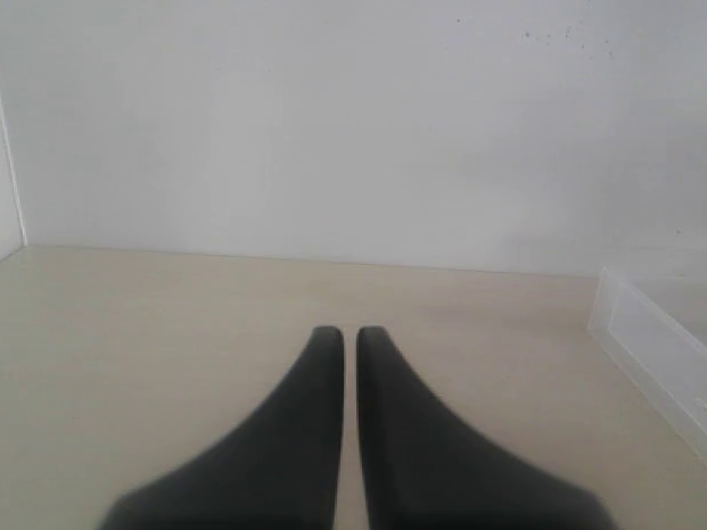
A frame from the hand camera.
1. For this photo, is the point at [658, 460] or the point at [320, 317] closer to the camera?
point at [658, 460]
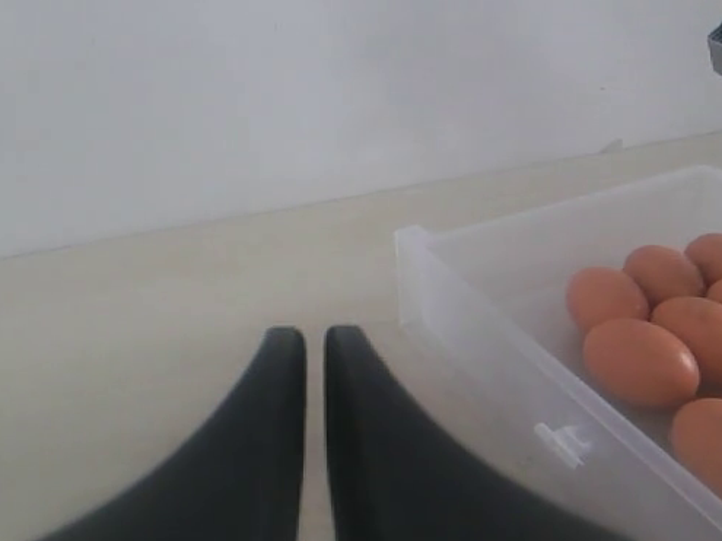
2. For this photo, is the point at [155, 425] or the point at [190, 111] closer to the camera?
point at [155, 425]
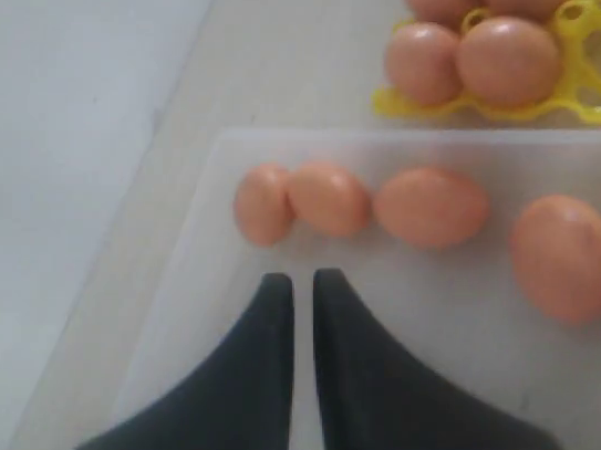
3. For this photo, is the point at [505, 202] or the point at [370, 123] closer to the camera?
point at [505, 202]
